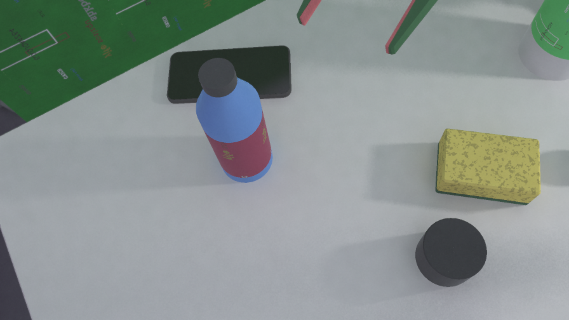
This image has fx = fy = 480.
what is distance between the cylinder at (451,252) and the phone at (247,64)
(Unit: meters) Round it. Answer in JSON. -> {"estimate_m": 0.32}
What's the depth to the phone at (247,64)? (Unit: meters) Round it. Answer in JSON. -> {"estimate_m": 0.59}
Of the sponge at (488,166) and the spot at (237,67), which sits deeper in the scene? Answer in JSON. -> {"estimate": "spot at (237,67)"}
What distance is the spot at (272,127) from the camera at? (Unit: meters) Round it. Answer in JSON. -> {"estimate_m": 0.56}
Can you tell how far the cylinder at (451,252) is from the camera? (Unit: meters) Round it. Answer in JSON. -> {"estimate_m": 0.44}
Does the gap between the lens and the bottle at (233,122) exceed 0.59m? Answer in JSON. -> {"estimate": false}
What's the distance to the spot at (236,53) from the camera position? (Unit: meters) Round it. Answer in JSON. -> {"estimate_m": 0.59}
distance camera the spot at (287,85)
(Unit: meters) Round it. Answer in JSON. -> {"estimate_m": 0.57}
